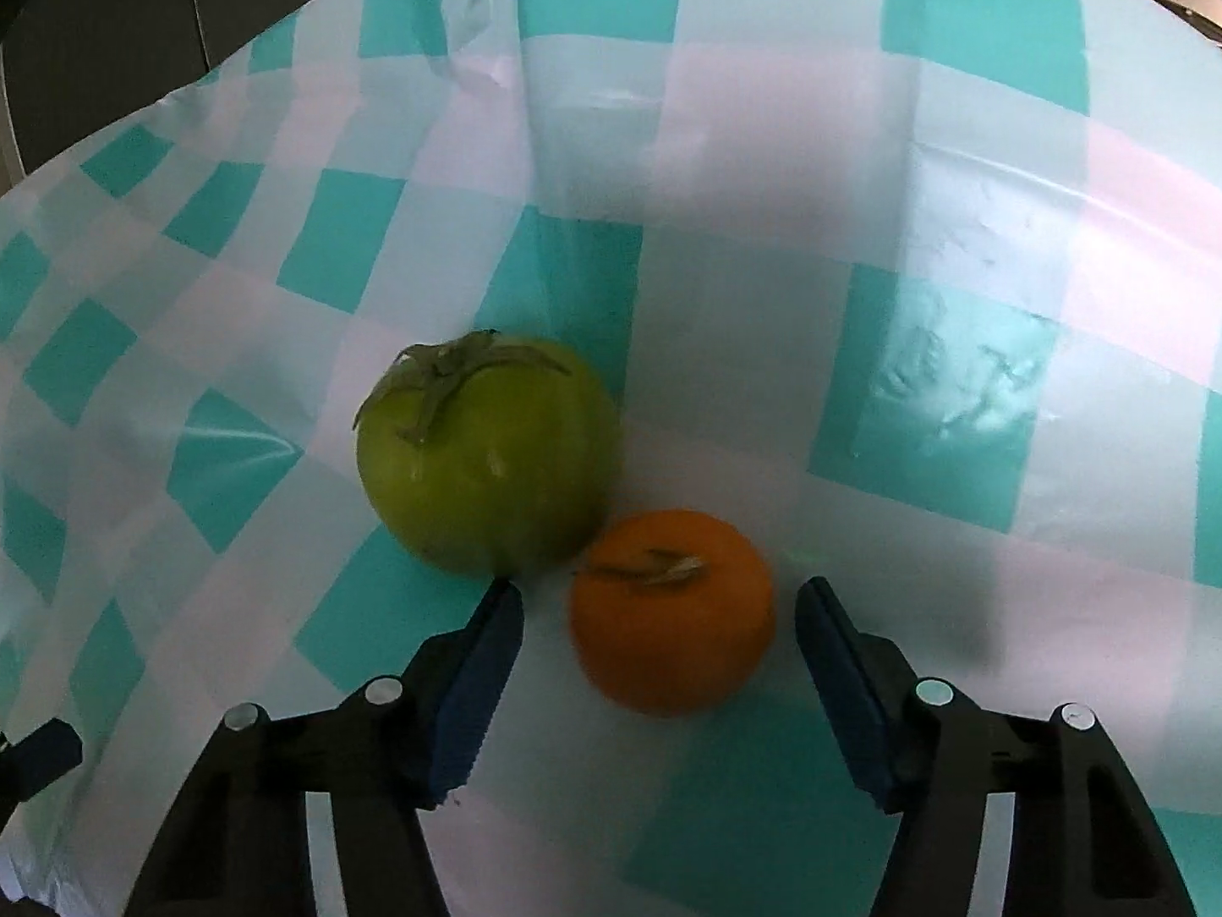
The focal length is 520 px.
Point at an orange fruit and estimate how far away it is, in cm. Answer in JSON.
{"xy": [672, 609], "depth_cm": 9.3}
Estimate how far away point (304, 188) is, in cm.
16.7
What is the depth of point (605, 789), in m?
0.10
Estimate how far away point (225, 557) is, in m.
0.13
